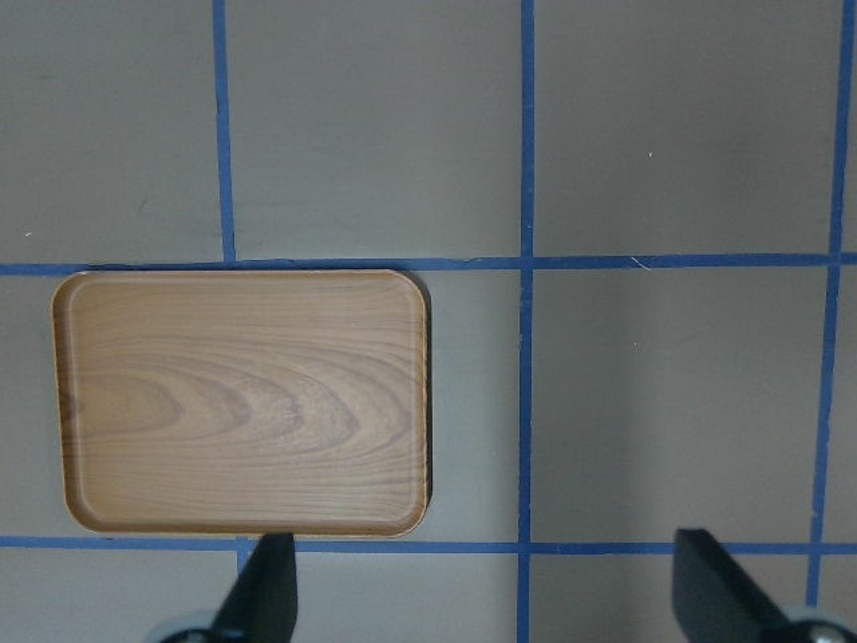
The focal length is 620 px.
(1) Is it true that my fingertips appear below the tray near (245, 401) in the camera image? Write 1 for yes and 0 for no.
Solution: 1.
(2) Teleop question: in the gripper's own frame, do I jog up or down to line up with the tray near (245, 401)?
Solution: Shift down.
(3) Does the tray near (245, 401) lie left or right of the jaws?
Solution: Left, I think.
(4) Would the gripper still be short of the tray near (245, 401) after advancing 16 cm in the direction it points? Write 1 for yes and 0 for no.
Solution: 1
